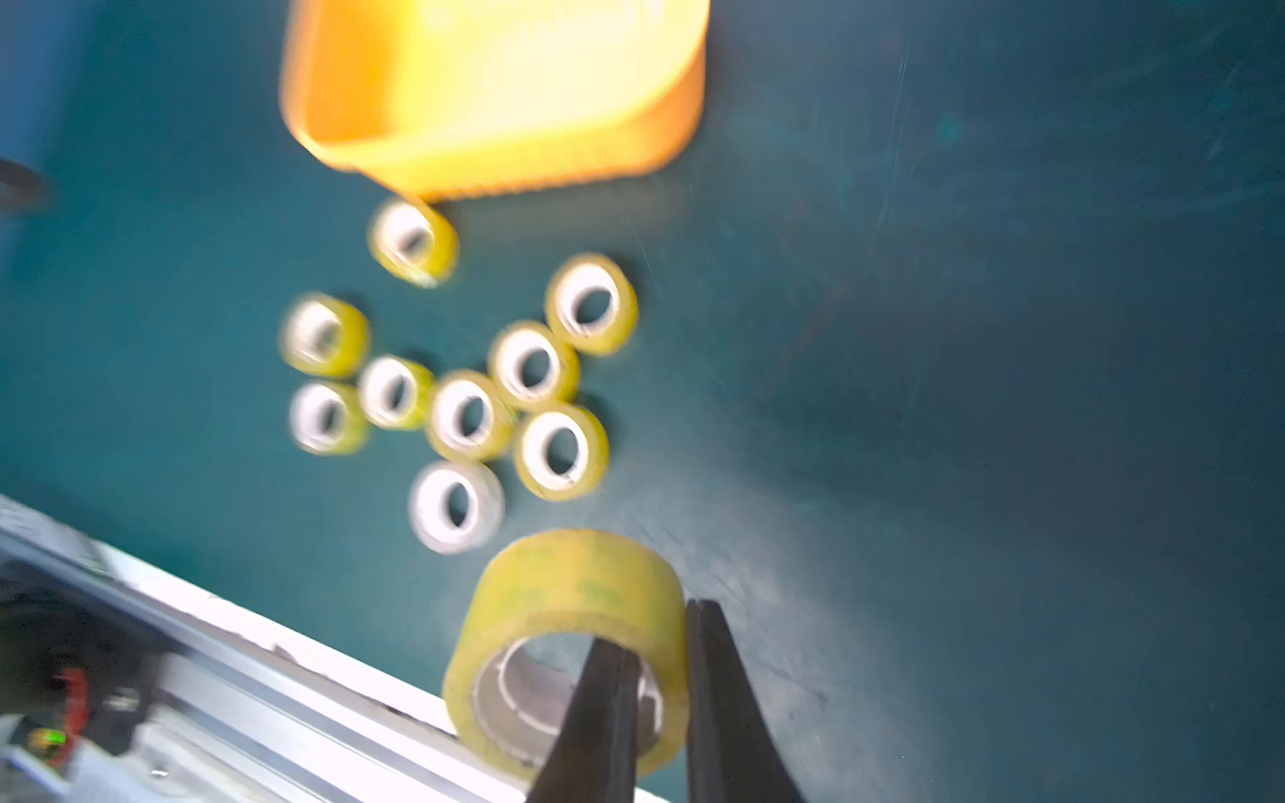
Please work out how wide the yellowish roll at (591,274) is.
0.056 metres or so.
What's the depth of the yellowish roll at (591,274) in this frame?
The depth is 0.258 metres.
